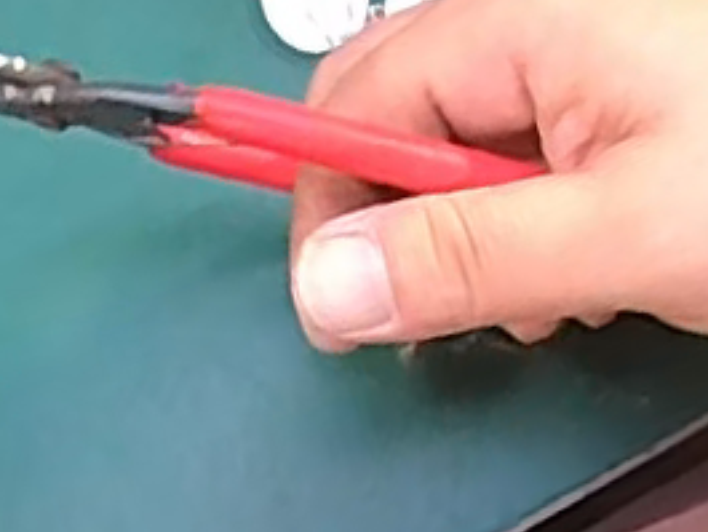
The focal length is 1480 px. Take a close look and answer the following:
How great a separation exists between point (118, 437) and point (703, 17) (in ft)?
0.45

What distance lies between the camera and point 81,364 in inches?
11.22

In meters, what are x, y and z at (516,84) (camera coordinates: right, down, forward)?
(0.024, -0.027, 0.223)

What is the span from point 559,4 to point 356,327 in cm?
5.6

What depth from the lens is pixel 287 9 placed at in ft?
0.98

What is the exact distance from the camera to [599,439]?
28.6cm

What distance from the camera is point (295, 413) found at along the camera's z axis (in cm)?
28.4

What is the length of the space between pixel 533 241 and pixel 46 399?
0.376 feet

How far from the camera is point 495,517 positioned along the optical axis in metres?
0.28

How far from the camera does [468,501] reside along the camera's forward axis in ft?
0.92

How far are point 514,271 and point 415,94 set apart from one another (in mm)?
34

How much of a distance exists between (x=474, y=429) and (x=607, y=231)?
8.6 cm

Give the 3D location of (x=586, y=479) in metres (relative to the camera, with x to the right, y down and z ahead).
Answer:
(0.044, 0.040, 0.284)

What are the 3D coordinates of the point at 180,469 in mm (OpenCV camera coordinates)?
(-33, 39, 282)

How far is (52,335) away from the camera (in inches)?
11.26

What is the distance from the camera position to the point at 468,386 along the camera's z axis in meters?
0.29

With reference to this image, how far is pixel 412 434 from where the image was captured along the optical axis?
0.28 metres
